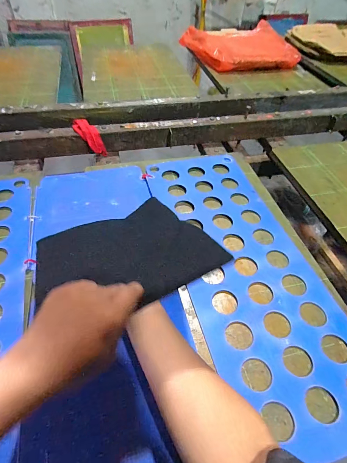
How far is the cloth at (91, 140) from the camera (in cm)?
69.2
